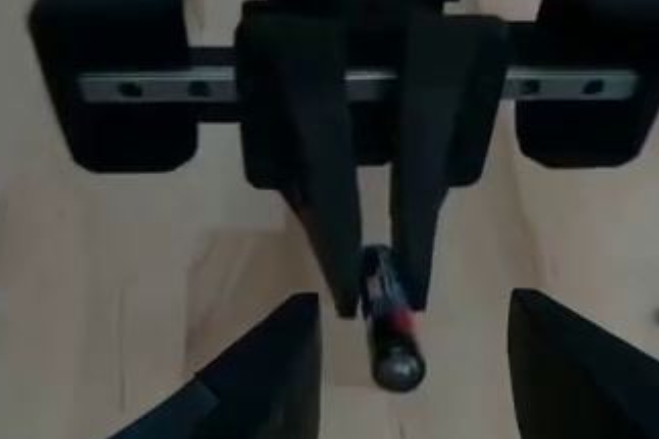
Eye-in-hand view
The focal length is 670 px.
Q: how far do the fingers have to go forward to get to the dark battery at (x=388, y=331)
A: Counting only the direction the gripper points, the dark battery at (x=388, y=331) is ahead of the jaw tips by 7 mm.
